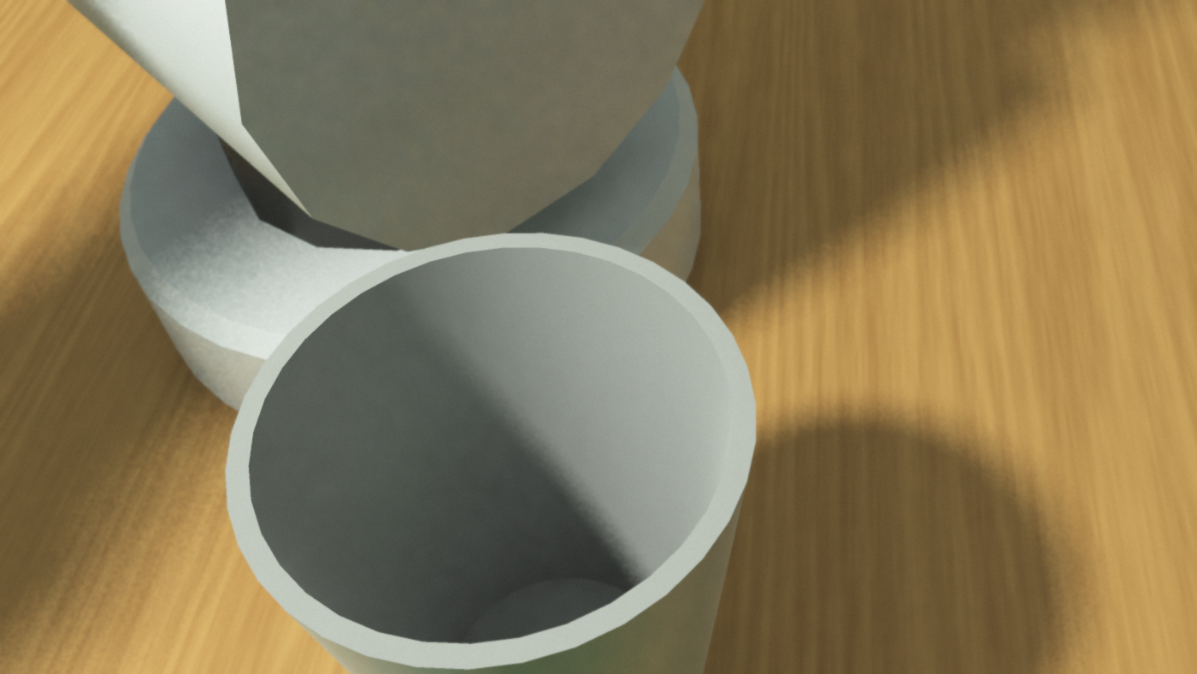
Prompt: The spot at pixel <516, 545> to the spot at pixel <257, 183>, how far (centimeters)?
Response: 10

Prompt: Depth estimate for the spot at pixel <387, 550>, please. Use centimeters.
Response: 19

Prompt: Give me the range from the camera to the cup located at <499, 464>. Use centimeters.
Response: 20

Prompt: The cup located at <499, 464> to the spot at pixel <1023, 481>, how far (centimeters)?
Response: 11

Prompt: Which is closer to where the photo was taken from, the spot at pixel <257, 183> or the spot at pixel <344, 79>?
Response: spot at pixel <344, 79>

